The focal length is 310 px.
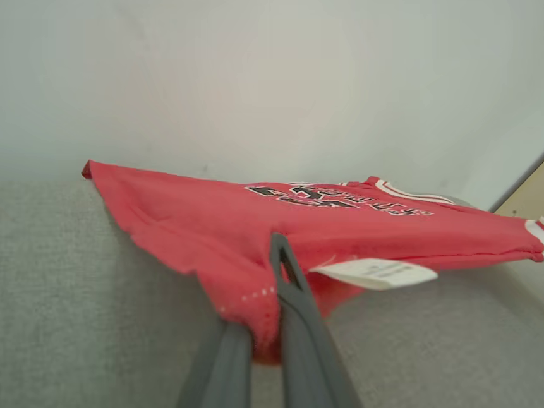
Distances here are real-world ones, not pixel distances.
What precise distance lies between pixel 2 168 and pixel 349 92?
483 millimetres

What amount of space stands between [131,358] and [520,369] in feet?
0.824

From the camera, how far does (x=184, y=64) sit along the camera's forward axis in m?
0.360

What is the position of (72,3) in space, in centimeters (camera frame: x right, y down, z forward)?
(-18.9, -19.1, 27.6)

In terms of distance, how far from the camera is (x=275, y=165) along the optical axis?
53.2 centimetres

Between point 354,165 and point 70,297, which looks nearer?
point 70,297

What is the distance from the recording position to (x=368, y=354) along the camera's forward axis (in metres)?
0.180

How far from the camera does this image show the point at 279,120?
476mm

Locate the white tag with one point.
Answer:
(375, 273)

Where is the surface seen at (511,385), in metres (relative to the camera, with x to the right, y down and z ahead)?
(0.153, 0.116, 0.202)

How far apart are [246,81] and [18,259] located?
337 mm

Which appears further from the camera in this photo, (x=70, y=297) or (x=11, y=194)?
(x=11, y=194)

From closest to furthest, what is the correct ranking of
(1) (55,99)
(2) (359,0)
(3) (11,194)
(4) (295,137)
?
(3) (11,194)
(1) (55,99)
(2) (359,0)
(4) (295,137)

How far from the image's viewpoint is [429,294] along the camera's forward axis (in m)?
0.251

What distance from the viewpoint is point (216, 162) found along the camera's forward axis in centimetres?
47.2

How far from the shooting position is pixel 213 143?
17.72 inches

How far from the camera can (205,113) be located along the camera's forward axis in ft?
1.356

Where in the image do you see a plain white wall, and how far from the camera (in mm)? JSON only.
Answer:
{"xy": [232, 73], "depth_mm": 395}

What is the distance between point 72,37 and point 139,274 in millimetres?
272
